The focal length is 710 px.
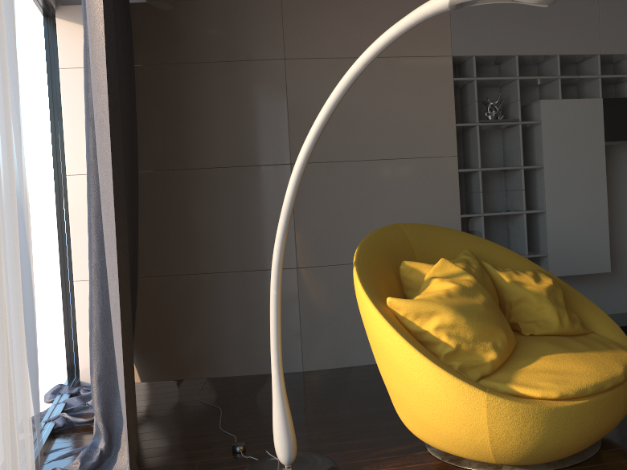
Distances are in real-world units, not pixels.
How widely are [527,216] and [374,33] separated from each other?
1812 mm

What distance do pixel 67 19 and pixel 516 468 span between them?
12.8 feet

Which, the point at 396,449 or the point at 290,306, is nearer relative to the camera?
the point at 396,449

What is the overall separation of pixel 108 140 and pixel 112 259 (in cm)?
46

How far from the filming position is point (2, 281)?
257 centimetres

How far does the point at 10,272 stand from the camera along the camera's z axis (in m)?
2.81

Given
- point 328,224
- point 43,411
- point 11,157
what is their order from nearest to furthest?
1. point 11,157
2. point 43,411
3. point 328,224

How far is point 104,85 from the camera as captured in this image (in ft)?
9.19

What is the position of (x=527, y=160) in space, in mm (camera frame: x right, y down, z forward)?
(1618, -565, 5198)

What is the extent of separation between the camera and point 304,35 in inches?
186

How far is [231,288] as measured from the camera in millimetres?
4810

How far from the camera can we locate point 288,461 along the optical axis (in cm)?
293

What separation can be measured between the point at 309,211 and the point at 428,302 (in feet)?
6.91

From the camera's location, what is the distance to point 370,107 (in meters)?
4.78

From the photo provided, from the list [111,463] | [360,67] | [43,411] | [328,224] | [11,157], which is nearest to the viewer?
[360,67]

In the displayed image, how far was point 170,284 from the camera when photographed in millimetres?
4837

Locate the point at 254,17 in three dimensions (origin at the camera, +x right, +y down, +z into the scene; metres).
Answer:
(-0.38, -1.44, 4.71)

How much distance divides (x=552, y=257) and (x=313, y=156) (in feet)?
6.10

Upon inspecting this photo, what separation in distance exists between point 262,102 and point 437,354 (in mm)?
2534

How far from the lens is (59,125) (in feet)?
16.2

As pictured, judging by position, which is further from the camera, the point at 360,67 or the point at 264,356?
the point at 264,356

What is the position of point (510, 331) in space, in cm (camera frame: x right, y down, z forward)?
(83, 41, 293)

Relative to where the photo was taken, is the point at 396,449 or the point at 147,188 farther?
the point at 147,188
